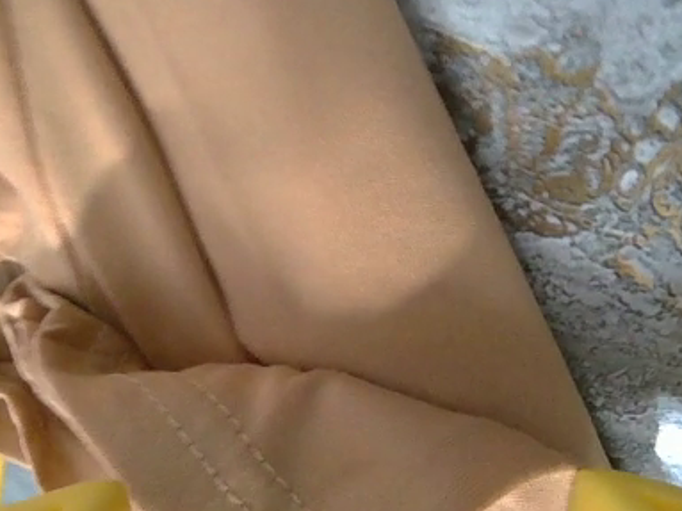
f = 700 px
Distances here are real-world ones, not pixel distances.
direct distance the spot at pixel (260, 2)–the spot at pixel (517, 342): 0.058 metres
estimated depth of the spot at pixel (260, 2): 0.091 metres
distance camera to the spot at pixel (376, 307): 0.103 metres
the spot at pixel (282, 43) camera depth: 0.092 metres
